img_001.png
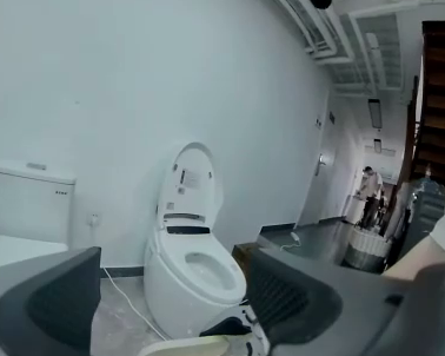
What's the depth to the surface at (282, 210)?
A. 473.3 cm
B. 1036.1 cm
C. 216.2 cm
C
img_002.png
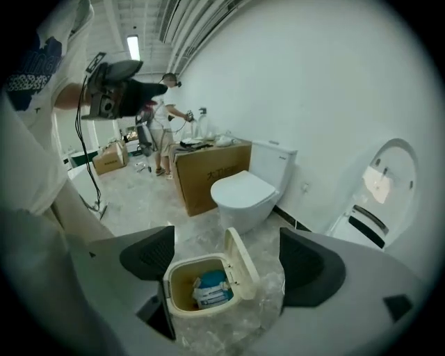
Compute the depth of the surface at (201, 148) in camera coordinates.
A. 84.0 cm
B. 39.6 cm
A
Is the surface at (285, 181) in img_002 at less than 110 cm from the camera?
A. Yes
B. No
A
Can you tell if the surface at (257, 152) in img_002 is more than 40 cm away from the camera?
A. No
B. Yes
B
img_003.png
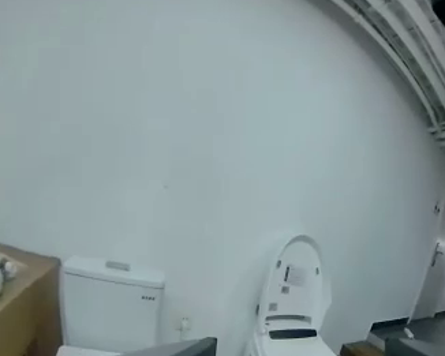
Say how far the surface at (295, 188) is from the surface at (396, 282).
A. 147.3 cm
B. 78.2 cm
A
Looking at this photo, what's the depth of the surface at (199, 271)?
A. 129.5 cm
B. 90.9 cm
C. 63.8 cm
B
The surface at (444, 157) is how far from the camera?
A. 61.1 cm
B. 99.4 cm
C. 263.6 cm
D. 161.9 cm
D
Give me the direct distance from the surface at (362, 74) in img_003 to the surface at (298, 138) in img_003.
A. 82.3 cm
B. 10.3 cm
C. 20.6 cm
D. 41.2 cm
A
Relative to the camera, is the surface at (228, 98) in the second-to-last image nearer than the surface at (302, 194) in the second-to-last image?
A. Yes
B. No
B
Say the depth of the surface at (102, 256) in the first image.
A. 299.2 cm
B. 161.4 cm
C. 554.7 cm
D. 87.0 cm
D
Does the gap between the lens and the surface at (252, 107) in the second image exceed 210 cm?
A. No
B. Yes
A
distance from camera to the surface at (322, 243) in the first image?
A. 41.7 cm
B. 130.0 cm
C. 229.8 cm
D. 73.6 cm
C
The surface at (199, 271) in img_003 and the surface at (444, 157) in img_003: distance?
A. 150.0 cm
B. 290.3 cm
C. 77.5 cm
B
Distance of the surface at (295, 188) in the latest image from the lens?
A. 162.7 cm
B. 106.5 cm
B
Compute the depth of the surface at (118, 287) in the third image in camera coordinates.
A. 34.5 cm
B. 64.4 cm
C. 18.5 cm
B
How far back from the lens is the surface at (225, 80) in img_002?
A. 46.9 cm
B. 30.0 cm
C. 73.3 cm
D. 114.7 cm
D
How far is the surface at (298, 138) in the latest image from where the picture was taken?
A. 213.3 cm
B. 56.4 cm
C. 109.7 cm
C
